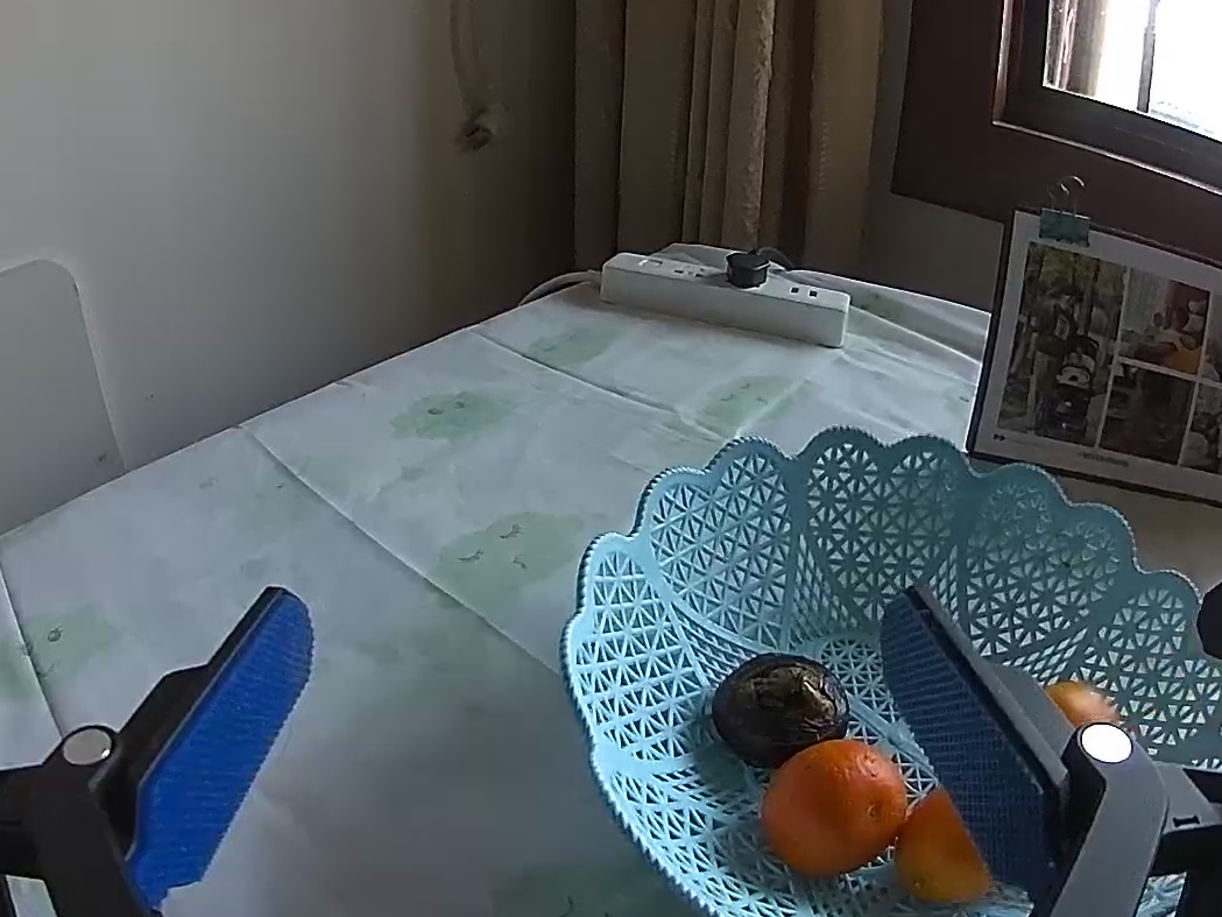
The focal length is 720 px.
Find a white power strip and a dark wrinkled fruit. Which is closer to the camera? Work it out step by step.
White power strip: pixel (723, 296), depth ≈ 50.5 cm
Dark wrinkled fruit: pixel (778, 709), depth ≈ 18.7 cm
Compare the depths: 18.7 < 50.5
Closer to the camera: dark wrinkled fruit
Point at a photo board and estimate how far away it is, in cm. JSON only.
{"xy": [1168, 378], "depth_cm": 31.7}
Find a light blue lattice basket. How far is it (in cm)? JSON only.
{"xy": [828, 516], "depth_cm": 26.3}
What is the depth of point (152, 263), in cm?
53.8
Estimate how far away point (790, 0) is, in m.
0.675
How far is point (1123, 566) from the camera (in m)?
0.204
